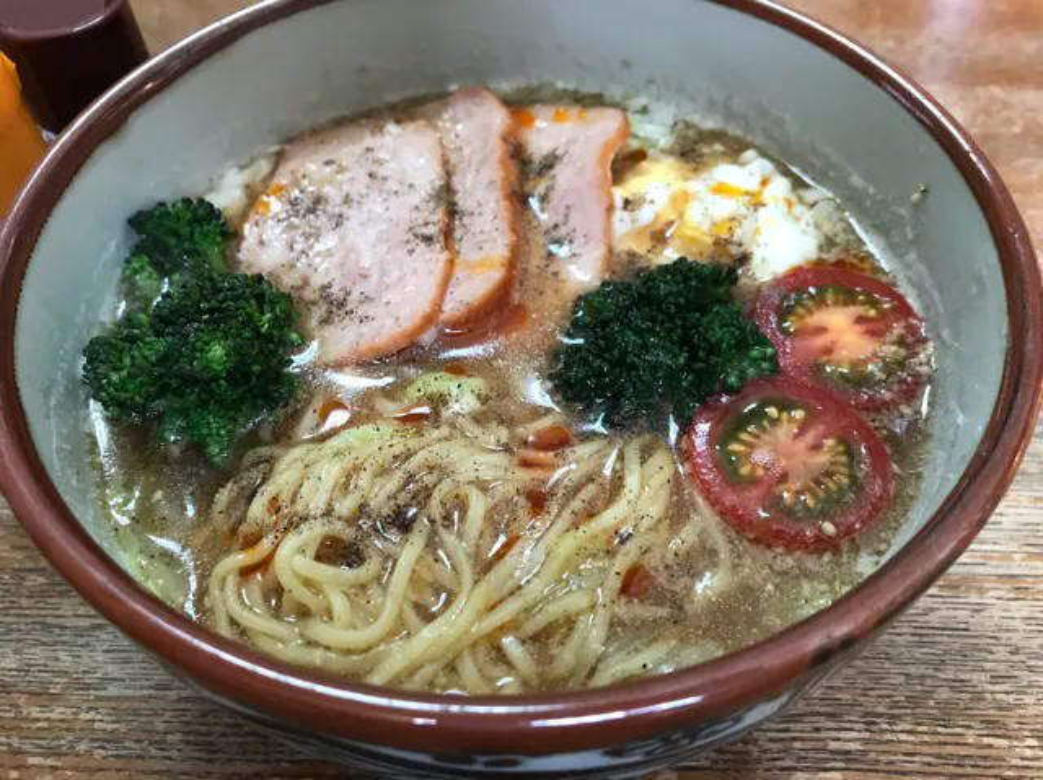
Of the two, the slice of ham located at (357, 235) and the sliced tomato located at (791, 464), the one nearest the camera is the sliced tomato.
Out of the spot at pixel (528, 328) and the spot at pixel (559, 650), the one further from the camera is the spot at pixel (528, 328).
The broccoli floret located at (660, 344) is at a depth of 29 centimetres.
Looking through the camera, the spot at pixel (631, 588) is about 27 centimetres away.
